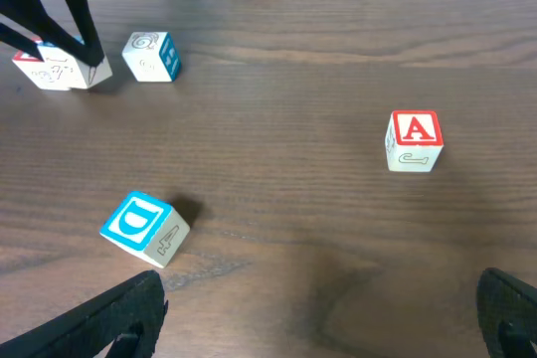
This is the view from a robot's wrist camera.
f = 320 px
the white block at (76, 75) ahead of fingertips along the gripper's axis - 7.6 in
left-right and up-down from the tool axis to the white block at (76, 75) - left 7.6 in and up 1.6 in
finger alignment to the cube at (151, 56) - left 5.2 in and up 2.1 in
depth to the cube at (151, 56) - 10.0 in
